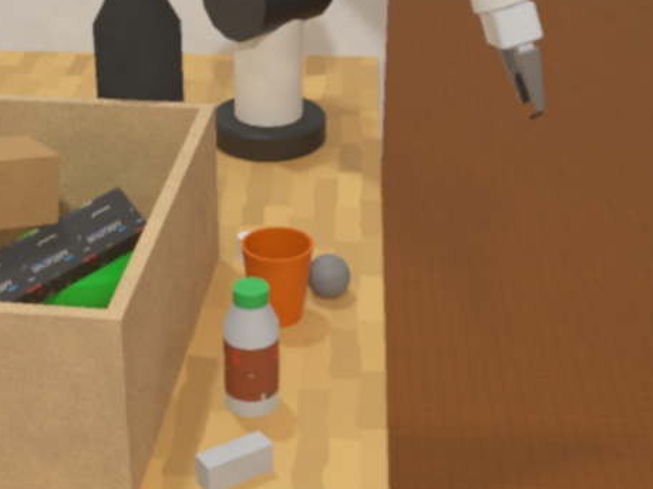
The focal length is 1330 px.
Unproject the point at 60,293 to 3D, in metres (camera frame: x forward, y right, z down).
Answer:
(1.193, -0.241, 0.045)

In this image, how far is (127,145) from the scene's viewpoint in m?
1.29

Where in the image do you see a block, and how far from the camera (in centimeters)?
(234, 462), 102.7 centimeters

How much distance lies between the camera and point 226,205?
1463 mm

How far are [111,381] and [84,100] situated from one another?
41.6 centimetres

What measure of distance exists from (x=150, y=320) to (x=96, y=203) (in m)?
0.21

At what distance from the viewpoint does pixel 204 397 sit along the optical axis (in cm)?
114.0

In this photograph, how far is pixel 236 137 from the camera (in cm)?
155.5

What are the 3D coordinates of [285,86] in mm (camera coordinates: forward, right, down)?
(1552, -48, -186)

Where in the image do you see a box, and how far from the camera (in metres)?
(63, 250), 1.165 metres

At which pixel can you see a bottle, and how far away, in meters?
(251, 350), 1.085 meters

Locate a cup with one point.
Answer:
(280, 272)

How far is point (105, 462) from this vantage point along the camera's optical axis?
0.99 m

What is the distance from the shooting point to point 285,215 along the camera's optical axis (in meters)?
1.44

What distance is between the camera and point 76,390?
3.146 ft

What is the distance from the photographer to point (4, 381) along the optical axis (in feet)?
3.15
